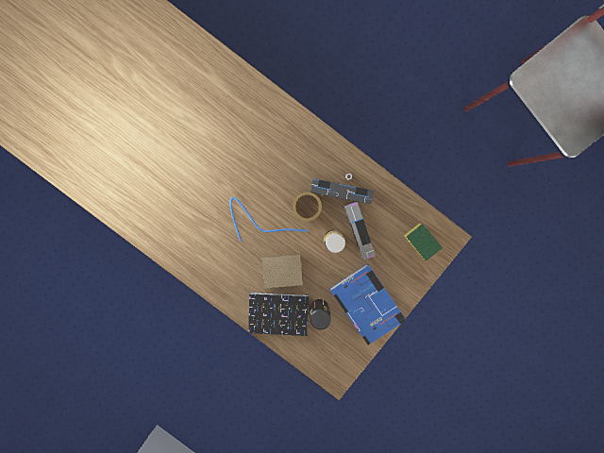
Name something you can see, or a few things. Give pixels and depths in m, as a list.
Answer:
- jar (334, 241): 1.114 m
- box (360, 230): 1.186 m

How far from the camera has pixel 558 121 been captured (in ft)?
4.923

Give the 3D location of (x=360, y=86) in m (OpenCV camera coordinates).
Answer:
(0.313, -0.756, 1.958)

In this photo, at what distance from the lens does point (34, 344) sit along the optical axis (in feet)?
6.922

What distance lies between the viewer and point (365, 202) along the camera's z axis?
1.179 metres

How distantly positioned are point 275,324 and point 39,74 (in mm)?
1152

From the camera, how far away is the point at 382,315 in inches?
47.67

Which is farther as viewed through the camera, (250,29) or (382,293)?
(250,29)

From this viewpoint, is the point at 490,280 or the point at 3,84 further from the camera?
the point at 490,280

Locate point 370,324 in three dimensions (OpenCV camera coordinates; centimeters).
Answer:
(22.9, 32.7, 121.4)

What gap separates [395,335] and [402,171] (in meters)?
0.920

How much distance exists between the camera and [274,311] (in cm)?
123.0

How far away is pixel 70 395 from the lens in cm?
212.7

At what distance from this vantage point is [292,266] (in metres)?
1.202

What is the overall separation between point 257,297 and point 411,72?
1.482m

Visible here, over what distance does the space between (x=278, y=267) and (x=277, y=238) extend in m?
0.100

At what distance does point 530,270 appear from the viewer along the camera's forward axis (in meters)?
2.006
